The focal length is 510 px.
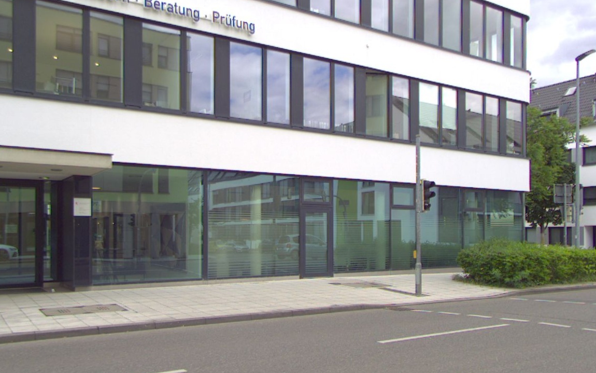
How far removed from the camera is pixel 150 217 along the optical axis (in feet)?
120

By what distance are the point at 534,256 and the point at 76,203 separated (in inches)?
550

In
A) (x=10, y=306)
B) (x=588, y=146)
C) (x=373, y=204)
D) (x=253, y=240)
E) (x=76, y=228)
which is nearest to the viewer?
(x=10, y=306)

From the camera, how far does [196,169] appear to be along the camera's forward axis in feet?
47.1

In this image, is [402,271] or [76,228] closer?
[76,228]

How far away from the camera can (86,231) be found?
12292mm

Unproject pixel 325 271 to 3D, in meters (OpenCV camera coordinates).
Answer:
(0.88, 2.71, 17.07)

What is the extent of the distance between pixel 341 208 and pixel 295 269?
45222 millimetres

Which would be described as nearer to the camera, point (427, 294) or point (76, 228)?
point (76, 228)

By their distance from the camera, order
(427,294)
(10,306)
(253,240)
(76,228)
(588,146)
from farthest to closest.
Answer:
(253,240) > (588,146) > (427,294) > (76,228) > (10,306)

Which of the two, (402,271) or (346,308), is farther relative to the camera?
(402,271)

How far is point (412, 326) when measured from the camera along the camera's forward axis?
9181 millimetres

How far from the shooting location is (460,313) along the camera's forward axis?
10864mm

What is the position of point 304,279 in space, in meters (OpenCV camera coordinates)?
(0.19, 2.84, 16.10)

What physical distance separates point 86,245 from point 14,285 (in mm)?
2507

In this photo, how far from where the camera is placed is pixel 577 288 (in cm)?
1693

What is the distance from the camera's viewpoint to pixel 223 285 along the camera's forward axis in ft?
47.2

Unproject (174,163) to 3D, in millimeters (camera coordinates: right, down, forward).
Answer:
(-3418, -601, 13825)

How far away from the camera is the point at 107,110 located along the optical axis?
12836mm

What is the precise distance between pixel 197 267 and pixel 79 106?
5.25 metres

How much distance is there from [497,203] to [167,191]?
1324 inches

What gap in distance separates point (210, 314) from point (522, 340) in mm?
5509

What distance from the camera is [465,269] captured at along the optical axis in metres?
17.2
